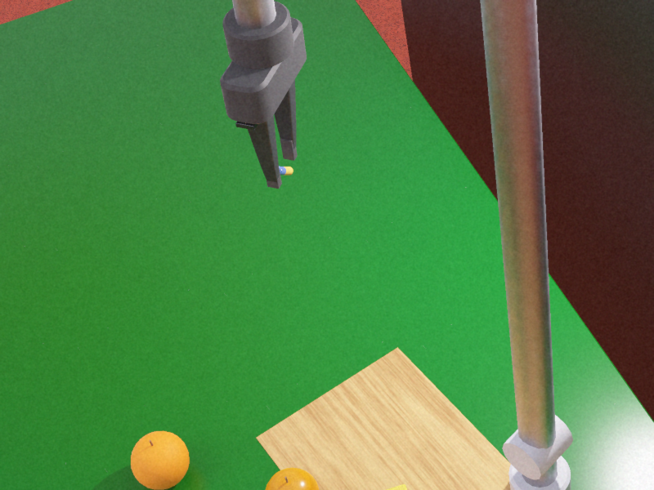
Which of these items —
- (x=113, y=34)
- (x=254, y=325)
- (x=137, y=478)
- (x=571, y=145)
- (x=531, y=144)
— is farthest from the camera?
(x=113, y=34)

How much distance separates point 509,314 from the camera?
106.0cm

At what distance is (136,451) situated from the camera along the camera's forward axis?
4.475 ft

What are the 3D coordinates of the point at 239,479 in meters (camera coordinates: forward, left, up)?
(1.381, 0.112, -0.301)

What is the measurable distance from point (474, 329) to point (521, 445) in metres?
0.301

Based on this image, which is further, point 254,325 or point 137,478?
point 254,325

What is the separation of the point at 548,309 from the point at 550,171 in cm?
97.7

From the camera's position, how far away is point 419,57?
2.599 metres

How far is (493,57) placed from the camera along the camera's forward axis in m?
0.833

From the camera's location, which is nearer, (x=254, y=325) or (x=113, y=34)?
(x=254, y=325)

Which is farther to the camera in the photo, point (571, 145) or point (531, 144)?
point (571, 145)

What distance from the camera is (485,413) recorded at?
1386 mm

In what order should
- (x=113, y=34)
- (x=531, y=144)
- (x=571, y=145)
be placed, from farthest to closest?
(x=113, y=34) > (x=571, y=145) > (x=531, y=144)

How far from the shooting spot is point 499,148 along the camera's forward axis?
900mm

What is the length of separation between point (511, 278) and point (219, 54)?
3.872 feet

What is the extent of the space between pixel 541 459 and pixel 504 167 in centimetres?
42.9

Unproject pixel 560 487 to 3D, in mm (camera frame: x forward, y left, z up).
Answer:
(1254, -271, -283)

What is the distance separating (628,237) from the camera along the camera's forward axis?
174.3 centimetres

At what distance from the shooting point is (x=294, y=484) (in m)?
1.289

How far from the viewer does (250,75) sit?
3.686 ft

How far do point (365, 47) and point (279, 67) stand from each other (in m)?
0.877

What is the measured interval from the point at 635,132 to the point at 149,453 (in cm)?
82.7

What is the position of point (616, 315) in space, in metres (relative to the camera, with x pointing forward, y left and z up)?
(1.925, -0.517, -0.126)
